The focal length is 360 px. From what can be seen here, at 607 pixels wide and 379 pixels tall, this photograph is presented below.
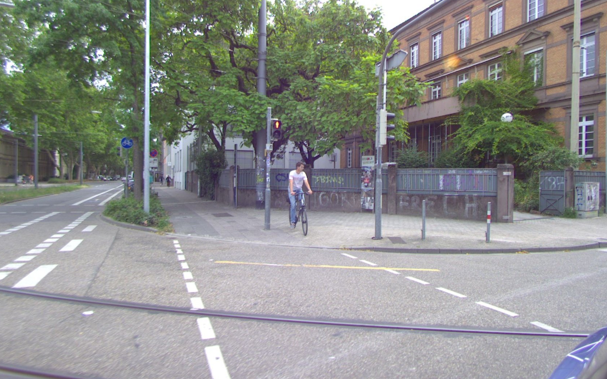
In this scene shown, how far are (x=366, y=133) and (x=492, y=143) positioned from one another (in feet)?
35.2

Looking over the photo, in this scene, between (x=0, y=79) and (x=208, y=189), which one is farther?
(x=0, y=79)

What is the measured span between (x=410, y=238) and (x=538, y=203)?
9.71m

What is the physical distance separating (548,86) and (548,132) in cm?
388

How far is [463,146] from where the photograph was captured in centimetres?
2223

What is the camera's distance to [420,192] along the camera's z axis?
13.7 meters

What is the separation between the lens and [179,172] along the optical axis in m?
40.4

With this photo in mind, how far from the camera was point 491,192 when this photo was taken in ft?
41.9

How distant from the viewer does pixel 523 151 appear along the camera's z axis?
18.9 meters

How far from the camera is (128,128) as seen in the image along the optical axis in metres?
14.2

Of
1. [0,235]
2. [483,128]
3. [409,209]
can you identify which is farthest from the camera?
[483,128]

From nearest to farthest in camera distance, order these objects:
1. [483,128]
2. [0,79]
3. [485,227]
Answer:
1. [485,227]
2. [483,128]
3. [0,79]

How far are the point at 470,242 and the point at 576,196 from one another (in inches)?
355

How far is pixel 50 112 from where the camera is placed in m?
40.1

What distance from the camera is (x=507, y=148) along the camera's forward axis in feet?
62.8

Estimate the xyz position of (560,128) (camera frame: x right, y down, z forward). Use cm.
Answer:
(1496, -342, 2152)

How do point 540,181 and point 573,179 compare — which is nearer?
point 573,179

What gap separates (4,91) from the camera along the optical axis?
34.7 metres

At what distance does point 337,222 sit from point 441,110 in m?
17.9

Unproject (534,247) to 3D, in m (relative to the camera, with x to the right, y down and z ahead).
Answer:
(5.42, 1.30, 8.73)

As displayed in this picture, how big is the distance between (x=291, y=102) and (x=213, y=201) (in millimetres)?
8268

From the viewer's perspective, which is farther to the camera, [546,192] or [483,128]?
[483,128]

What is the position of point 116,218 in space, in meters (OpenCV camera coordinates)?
(-6.50, 0.98, 12.30)
